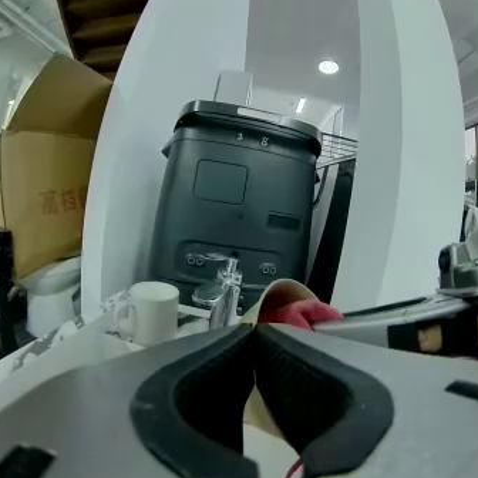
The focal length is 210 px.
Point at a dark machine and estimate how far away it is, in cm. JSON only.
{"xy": [238, 199], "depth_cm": 66.0}
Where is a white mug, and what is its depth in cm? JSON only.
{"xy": [147, 315], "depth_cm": 31.1}
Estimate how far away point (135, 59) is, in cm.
62.5
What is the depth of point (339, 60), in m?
3.335
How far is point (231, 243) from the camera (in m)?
0.661
